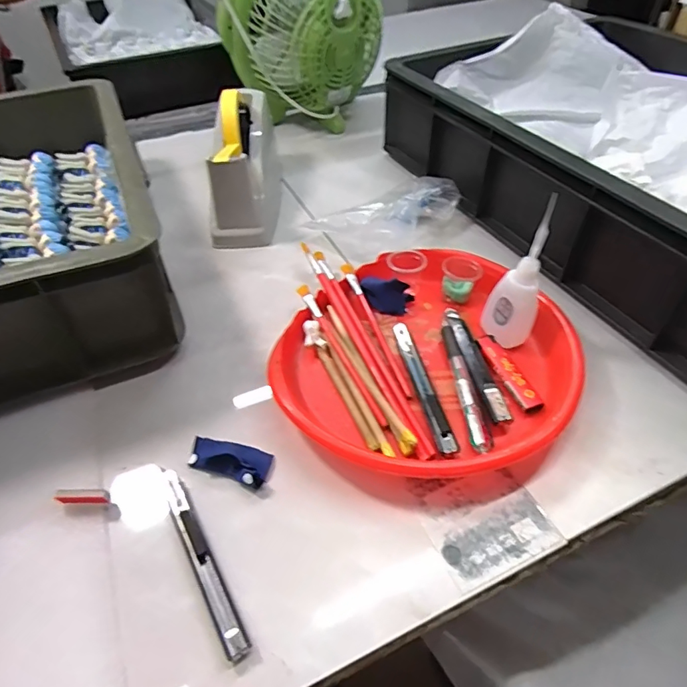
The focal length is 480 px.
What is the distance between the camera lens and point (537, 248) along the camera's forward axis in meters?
0.383

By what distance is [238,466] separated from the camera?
1.166 ft

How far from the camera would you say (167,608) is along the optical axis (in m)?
0.296

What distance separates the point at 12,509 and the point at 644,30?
0.951 metres

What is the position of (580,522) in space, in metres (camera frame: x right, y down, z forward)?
(0.161, 0.122, 0.330)

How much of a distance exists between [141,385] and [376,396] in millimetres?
201

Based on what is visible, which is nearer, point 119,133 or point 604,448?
point 604,448

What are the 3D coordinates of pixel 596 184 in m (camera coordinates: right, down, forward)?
(0.215, -0.135, 0.410)

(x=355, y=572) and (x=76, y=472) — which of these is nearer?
(x=355, y=572)

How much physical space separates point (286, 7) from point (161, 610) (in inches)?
27.92

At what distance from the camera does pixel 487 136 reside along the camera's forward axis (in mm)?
506

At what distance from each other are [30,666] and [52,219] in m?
0.421

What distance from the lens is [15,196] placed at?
21.37 inches

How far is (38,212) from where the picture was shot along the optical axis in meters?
0.520

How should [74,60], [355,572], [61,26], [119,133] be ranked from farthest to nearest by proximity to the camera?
[61,26] > [74,60] > [119,133] > [355,572]

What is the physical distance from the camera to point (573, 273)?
0.469m

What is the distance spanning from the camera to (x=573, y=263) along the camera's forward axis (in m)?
0.463

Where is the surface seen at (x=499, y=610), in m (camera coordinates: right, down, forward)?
(0.134, 0.230, 0.416)

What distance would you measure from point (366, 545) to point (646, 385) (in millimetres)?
272

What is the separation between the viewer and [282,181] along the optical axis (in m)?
0.664

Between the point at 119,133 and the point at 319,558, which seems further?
the point at 119,133

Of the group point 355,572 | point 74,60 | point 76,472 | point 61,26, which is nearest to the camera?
point 355,572

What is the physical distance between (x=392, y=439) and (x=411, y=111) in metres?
0.432
